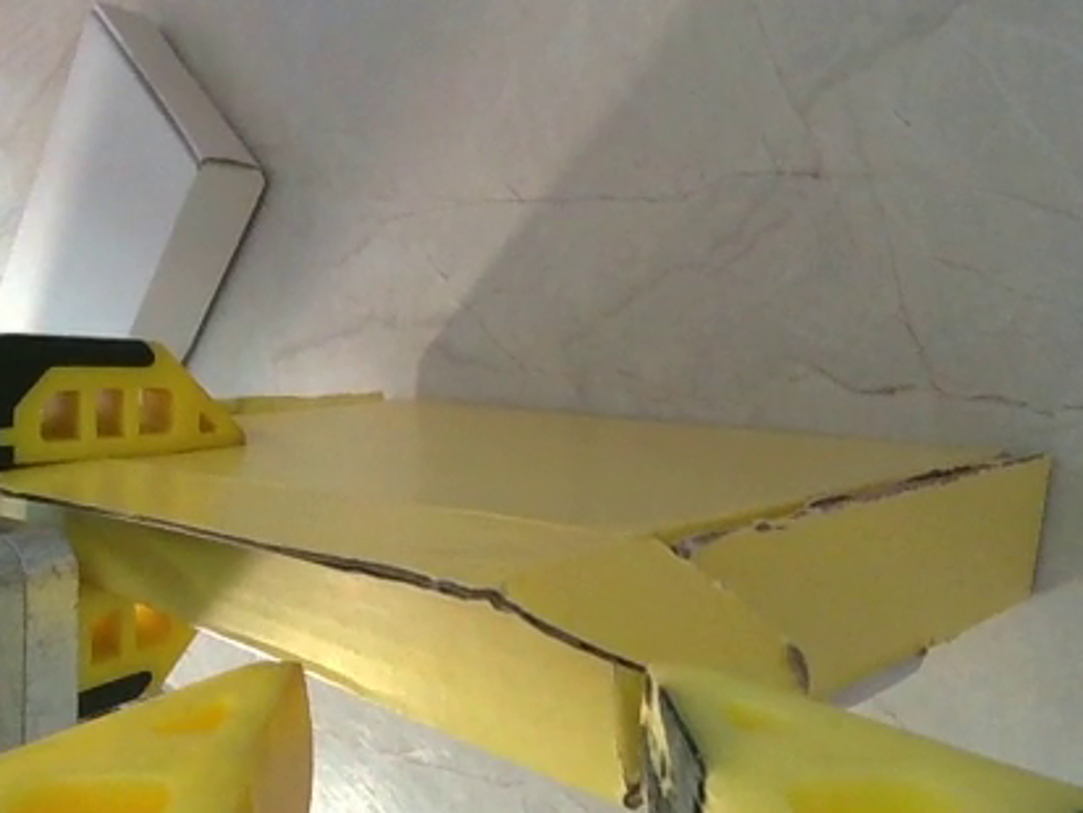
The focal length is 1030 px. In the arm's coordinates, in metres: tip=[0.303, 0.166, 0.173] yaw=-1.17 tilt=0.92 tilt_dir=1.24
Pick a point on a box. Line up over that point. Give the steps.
Box: pixel (145, 192)
Spot straight below the gripper: (681, 656)
Gap right in the image ~ -0.319 m
Gap up in the image ~ 0.129 m
Image right, in the arm's axes = (cos(yaw), sin(yaw)) = (cos(-1.17), sin(-1.17)) = (0.390, -0.921)
Image up, in the arm's axes = (-sin(yaw), cos(yaw)) = (0.921, 0.390)
Move = gap right * image right + gap up * image up = -0.319 * (0.390, -0.921) + 0.129 * (0.921, 0.390) = (-0.006, 0.344) m
Goal = tip + move = (0.303, 0.166) + (-0.006, 0.344) = (0.297, 0.510) m
Distance to move = sqrt((-0.006)**2 + 0.344**2) = 0.344 m
Lined up before moving (within 0.02 m)? 0.344 >= 0.02, so no
